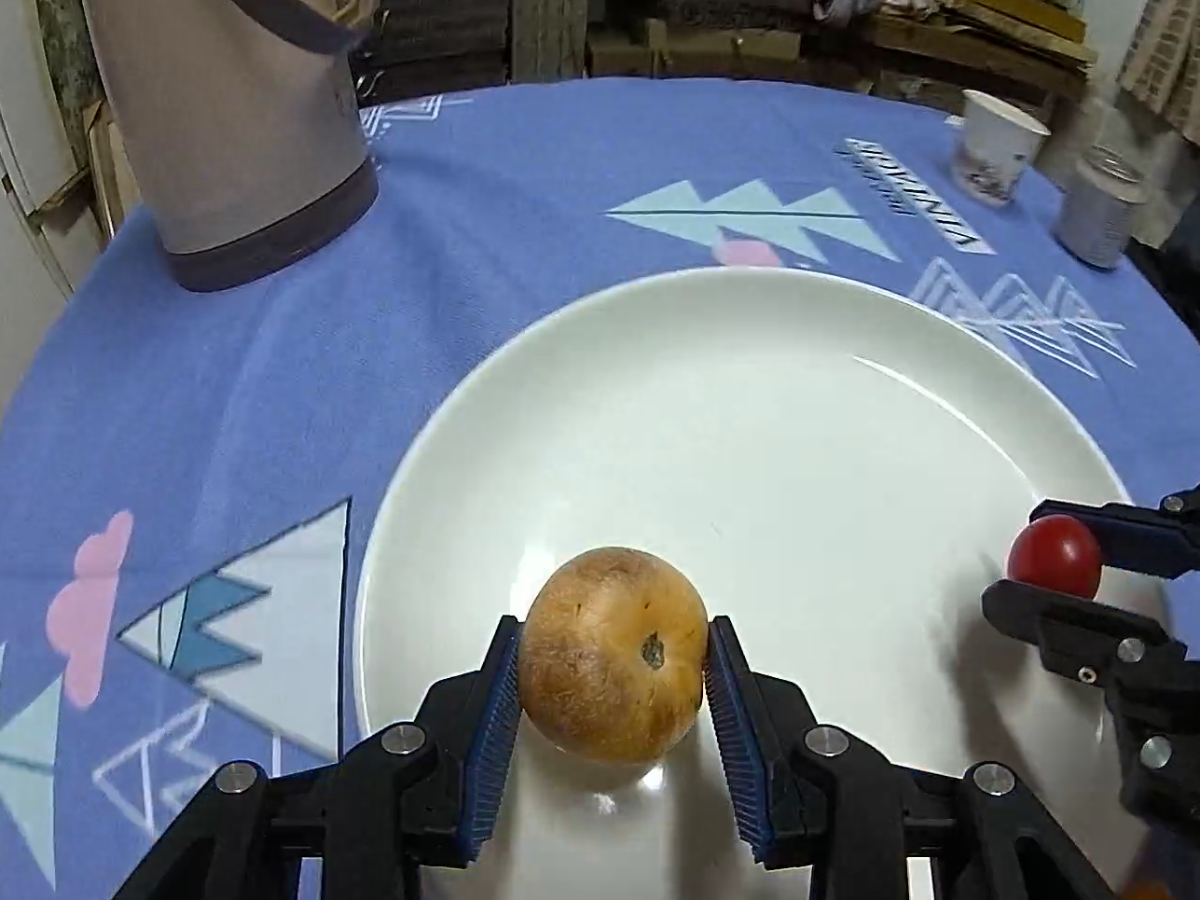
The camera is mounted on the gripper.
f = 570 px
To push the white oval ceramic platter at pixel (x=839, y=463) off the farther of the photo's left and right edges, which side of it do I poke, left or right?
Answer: right
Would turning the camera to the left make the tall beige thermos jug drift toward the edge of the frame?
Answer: no
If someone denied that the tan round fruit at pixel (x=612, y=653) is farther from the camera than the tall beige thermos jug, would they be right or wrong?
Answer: right
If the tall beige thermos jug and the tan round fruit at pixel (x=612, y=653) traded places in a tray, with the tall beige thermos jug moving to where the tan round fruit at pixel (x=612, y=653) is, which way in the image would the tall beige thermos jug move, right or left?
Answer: right
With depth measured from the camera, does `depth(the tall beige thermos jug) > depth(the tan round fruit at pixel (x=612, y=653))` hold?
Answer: yes
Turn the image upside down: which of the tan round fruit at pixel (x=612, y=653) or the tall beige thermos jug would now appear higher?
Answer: the tan round fruit
